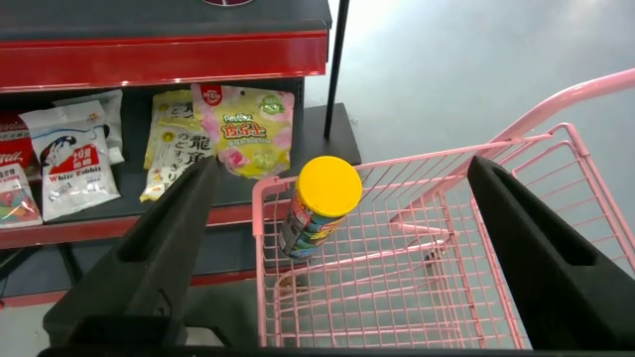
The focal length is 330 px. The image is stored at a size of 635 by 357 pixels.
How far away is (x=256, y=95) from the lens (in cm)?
51.9

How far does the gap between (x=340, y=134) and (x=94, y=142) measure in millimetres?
824

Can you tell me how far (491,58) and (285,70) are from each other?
1.648m

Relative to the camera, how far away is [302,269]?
3.108 feet

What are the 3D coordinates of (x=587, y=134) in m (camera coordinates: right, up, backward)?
(1.195, 0.207, -1.409)

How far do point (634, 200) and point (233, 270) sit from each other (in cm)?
157.1

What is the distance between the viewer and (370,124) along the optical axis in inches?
55.21

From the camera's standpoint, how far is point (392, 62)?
152.6cm

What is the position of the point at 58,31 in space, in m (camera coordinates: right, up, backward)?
(-0.198, 0.117, -0.251)

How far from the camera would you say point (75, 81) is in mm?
267

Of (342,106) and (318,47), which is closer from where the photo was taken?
(318,47)

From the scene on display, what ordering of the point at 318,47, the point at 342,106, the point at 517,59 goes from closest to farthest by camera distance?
the point at 318,47 < the point at 342,106 < the point at 517,59

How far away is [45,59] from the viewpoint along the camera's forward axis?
0.255 m

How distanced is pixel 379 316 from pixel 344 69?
1.055m

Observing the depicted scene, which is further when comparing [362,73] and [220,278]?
[362,73]

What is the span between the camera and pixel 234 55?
27.0 centimetres

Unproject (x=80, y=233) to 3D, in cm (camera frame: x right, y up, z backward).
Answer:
(-45.2, -10.1, -63.1)

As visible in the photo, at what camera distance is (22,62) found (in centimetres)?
25.4

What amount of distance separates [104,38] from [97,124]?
46.6 centimetres

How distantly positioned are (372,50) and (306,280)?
1.121 m

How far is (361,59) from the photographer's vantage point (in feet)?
4.995

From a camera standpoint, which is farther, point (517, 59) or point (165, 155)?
point (517, 59)

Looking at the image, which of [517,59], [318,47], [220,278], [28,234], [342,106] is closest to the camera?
[318,47]
